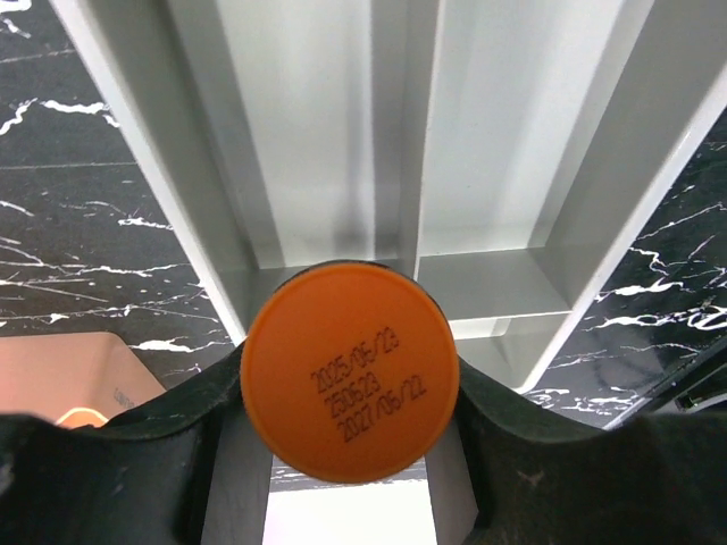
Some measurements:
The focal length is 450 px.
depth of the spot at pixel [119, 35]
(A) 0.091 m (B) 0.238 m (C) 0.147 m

(A) 0.091 m

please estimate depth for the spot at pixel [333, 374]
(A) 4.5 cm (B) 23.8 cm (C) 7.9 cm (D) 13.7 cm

(C) 7.9 cm

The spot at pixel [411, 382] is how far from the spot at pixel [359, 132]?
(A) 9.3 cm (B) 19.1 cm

(A) 9.3 cm

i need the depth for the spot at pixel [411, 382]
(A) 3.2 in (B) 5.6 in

(A) 3.2 in

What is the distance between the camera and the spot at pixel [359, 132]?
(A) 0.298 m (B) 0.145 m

(B) 0.145 m

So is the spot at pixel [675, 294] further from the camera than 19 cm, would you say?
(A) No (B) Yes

(B) Yes

